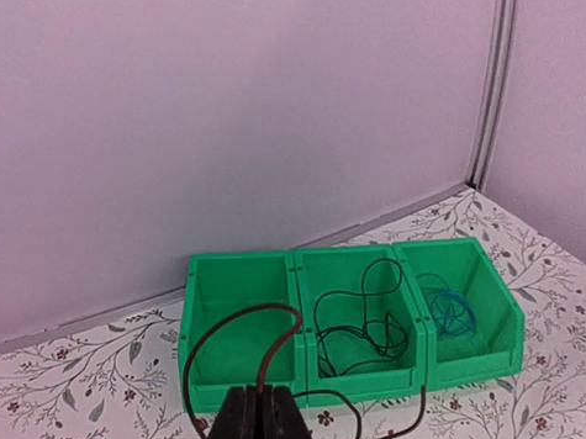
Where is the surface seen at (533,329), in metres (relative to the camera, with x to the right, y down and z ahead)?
(0.318, 0.149, 0.485)

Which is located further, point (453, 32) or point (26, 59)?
point (453, 32)

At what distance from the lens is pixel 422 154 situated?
0.69 meters

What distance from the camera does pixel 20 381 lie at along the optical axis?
1.319ft

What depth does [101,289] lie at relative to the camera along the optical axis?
1.646ft

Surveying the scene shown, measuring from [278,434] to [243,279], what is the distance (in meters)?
0.44

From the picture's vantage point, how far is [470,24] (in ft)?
1.95

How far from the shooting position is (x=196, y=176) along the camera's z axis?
489 mm

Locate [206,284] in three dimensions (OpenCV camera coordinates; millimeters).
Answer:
(-104, 80, 502)

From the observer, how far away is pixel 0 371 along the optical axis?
1.337ft

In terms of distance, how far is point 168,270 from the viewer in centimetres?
54.1

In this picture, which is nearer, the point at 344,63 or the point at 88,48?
the point at 88,48

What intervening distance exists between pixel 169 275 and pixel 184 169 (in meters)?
0.16

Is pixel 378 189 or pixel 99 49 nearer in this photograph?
pixel 99 49

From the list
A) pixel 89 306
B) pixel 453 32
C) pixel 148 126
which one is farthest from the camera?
pixel 453 32

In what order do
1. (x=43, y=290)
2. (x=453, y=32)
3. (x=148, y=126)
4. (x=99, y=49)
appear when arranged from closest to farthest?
(x=99, y=49), (x=148, y=126), (x=43, y=290), (x=453, y=32)

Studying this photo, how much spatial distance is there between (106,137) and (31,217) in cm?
12.7

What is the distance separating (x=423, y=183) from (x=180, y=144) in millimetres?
458

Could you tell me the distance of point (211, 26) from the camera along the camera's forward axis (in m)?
0.40

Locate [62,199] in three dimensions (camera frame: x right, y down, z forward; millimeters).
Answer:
(-252, -19, 413)

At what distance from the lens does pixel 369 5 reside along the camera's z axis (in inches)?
19.03

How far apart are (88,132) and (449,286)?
48.2 cm

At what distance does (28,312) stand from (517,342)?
23.07 inches
